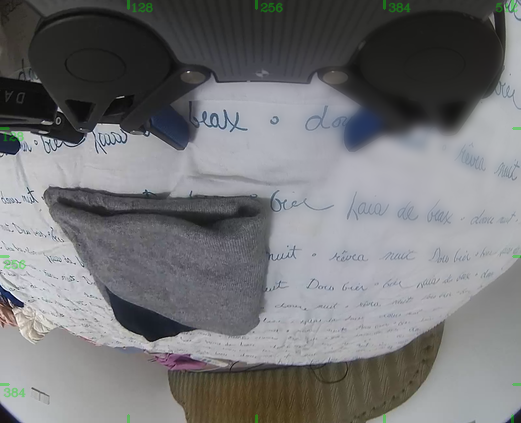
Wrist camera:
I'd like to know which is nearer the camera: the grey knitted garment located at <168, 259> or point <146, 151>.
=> point <146, 151>
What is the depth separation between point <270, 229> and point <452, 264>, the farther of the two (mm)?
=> 46
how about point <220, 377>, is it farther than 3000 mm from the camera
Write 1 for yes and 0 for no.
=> 0
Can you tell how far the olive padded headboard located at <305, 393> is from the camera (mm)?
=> 848
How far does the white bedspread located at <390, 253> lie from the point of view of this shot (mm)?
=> 219
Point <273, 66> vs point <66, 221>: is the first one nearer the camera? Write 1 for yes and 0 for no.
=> 1
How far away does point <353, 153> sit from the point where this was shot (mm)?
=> 146
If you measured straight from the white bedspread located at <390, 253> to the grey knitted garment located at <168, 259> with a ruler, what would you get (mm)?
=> 211
